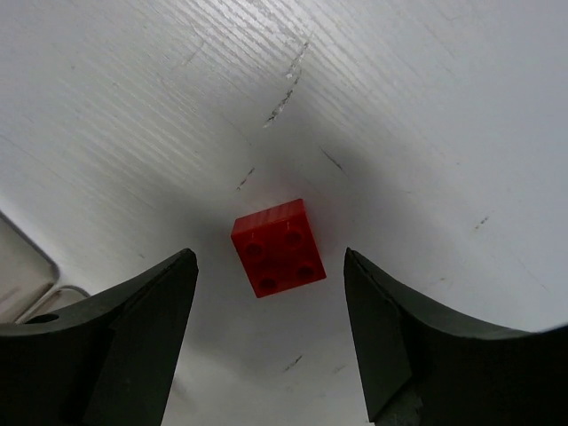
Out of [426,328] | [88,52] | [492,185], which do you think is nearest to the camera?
[426,328]

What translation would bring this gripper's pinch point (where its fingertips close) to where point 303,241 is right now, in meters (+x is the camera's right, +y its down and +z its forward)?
(0.014, -0.007, -0.012)

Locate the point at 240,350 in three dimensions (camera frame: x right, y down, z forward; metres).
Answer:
(-0.023, 0.070, 0.184)

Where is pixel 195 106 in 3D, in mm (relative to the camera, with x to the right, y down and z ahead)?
(-35, -45, 139)

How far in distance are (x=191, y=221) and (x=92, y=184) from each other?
0.045 metres

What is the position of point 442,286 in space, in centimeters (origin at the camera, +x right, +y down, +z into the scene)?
(7.8, 3.4, 17.1)

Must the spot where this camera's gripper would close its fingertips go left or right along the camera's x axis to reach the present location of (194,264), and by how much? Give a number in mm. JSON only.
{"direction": "left", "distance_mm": 32}

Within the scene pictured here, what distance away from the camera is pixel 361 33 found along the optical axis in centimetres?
13.0

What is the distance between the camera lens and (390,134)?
0.144m

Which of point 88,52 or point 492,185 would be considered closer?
point 88,52

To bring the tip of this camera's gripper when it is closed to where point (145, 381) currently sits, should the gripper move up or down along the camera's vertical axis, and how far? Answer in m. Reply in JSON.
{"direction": "down", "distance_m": 0.029}

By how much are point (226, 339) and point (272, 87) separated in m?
0.126

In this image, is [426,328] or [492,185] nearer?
[426,328]

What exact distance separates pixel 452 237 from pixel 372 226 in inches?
1.52

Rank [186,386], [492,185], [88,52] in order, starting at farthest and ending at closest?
[186,386] > [492,185] > [88,52]

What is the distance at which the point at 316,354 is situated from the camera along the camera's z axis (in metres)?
0.186

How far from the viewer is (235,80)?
13.5 cm

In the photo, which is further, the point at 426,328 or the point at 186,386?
the point at 186,386

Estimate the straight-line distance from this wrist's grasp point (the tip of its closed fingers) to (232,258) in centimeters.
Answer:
2.3

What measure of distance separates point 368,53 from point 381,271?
82 millimetres

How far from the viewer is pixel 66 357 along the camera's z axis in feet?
0.201

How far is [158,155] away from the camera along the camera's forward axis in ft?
0.478

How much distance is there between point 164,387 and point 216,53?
0.395ft

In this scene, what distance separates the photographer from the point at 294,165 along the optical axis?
0.148m

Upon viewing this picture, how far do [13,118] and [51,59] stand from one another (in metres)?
0.030

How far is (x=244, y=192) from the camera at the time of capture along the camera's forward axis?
15.2cm

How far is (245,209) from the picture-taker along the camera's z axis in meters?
0.155
